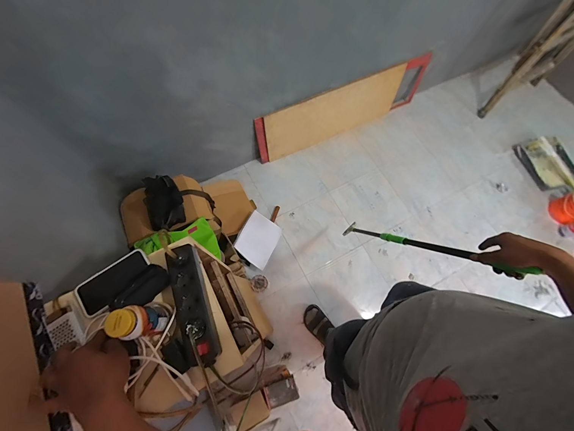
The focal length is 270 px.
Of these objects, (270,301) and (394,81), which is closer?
(270,301)

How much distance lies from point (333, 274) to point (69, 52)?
1.40 m

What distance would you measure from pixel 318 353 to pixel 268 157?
1.11 metres

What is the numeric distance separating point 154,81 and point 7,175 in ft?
1.82

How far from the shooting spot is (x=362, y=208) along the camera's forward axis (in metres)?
1.61

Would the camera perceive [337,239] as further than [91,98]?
Yes

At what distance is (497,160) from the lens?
166.2 centimetres

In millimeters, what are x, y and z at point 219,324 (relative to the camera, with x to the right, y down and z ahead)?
(-132, 214, 527)

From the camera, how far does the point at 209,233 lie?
1.12m

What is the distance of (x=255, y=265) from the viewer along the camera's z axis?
1.38m

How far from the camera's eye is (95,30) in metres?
0.83

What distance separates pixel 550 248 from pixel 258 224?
1.18 m

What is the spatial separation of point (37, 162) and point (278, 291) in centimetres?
107.1

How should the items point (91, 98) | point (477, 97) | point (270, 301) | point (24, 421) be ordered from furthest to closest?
point (477, 97)
point (270, 301)
point (91, 98)
point (24, 421)

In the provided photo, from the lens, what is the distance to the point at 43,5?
2.448ft

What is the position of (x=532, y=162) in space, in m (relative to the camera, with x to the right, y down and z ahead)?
(1.482, -0.322, 1.631)

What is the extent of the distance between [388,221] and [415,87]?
892mm

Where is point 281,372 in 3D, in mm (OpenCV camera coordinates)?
(-24, 724, 1246)

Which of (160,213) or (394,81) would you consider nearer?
(160,213)

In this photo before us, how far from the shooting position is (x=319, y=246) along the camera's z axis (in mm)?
1530

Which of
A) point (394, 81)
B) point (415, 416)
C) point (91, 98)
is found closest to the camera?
point (415, 416)

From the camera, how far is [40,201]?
0.75 m

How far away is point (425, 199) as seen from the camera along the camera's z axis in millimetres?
1611
